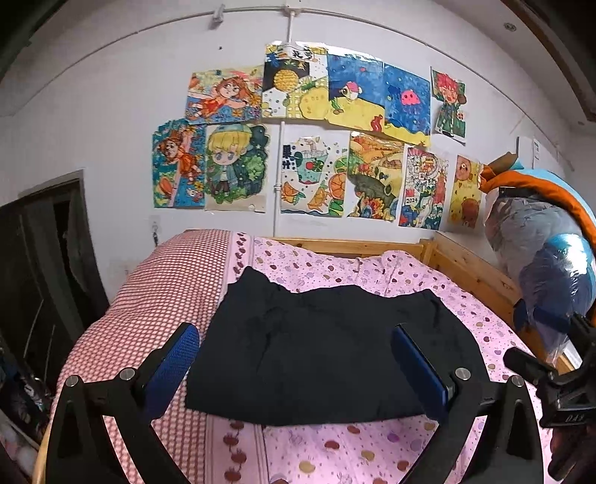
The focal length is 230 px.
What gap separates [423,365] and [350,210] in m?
0.912

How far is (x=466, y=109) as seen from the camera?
808mm

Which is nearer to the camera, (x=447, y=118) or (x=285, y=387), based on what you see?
(x=285, y=387)

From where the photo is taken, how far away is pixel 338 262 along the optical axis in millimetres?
743

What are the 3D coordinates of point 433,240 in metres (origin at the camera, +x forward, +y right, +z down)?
(0.969, 0.645, -0.016)

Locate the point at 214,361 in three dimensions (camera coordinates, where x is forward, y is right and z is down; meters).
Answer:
(0.279, -0.118, 0.167)

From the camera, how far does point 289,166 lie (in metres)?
0.855

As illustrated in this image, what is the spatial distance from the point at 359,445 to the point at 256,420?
0.149 metres

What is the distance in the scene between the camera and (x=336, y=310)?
403mm

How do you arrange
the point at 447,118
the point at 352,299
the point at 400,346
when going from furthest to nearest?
the point at 447,118 → the point at 352,299 → the point at 400,346

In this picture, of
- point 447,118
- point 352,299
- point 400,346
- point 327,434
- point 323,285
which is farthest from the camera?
point 447,118

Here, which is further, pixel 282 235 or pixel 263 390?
pixel 282 235

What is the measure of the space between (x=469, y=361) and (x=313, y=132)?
2.834 ft

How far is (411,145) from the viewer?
2.835 ft

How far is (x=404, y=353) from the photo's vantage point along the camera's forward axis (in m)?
0.085

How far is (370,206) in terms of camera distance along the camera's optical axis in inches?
37.32

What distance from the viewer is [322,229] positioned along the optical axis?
0.962 metres

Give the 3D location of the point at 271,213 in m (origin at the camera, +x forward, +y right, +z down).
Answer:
(0.913, -0.105, -0.113)

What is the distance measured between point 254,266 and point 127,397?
1.809 ft

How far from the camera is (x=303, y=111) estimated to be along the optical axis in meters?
0.770

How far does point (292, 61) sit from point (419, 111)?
57.7 cm

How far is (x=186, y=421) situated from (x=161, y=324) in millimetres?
180

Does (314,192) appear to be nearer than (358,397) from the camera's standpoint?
No
